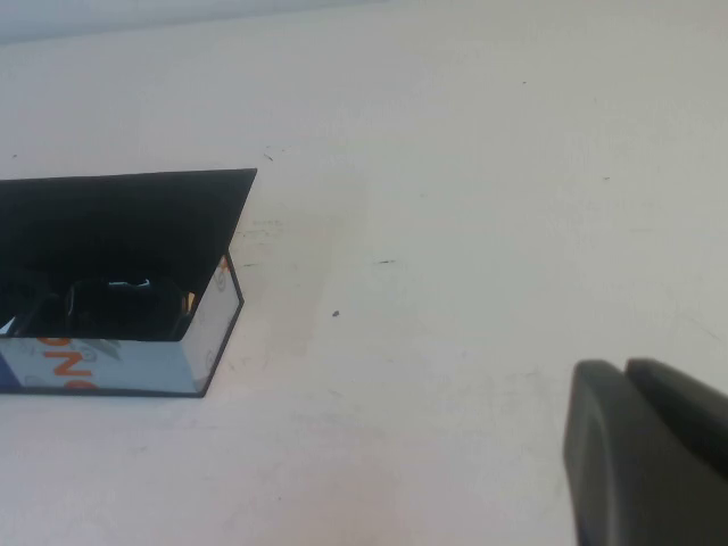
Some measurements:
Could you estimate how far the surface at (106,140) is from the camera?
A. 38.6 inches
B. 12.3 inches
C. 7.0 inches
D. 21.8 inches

D.

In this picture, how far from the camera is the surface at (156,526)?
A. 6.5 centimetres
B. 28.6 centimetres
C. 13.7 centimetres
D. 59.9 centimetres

B.

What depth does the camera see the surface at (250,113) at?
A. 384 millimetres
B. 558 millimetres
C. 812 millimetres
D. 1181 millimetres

B.

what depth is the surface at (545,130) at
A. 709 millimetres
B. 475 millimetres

B.

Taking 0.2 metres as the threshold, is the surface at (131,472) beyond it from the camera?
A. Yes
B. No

A.

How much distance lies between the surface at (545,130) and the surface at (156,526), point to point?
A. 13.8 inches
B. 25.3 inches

A.

